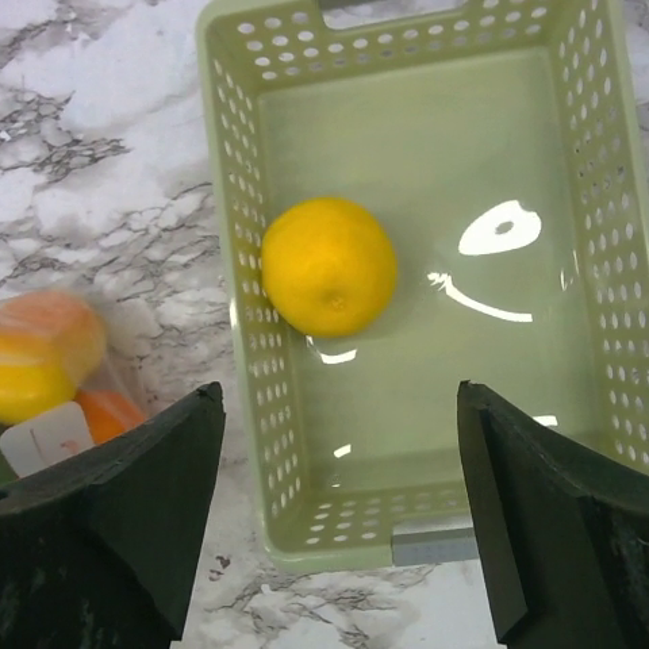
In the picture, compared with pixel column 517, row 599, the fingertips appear higher.
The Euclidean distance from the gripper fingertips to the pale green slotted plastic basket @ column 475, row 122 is 25 cm.
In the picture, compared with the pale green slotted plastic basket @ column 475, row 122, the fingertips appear lower.
